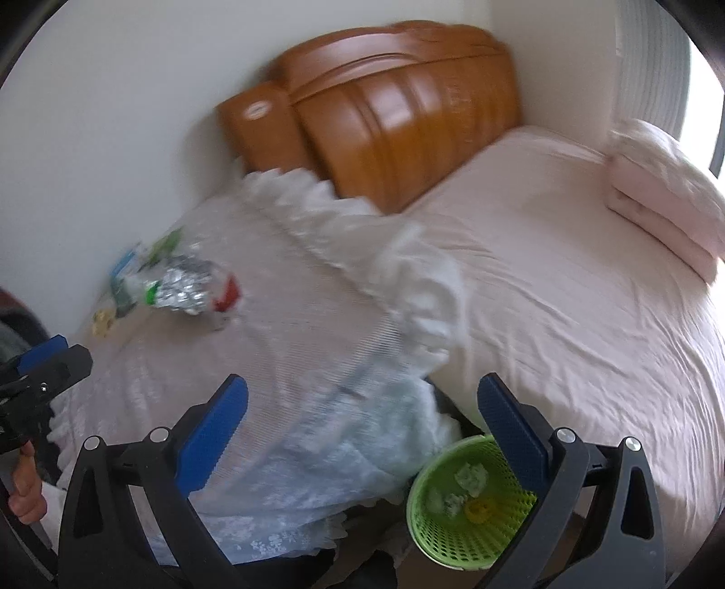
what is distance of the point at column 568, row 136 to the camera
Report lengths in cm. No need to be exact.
I'd estimate 103 cm.

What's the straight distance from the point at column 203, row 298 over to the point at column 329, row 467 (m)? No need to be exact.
Straight line: 0.28 m.

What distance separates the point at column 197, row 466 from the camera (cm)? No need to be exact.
The point at column 197, row 466 sits about 7 cm away.

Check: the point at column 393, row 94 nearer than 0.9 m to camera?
Yes.

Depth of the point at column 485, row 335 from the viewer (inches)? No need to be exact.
The camera is 22 in from the point at column 485, row 335.

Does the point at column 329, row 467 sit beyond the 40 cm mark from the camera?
No.

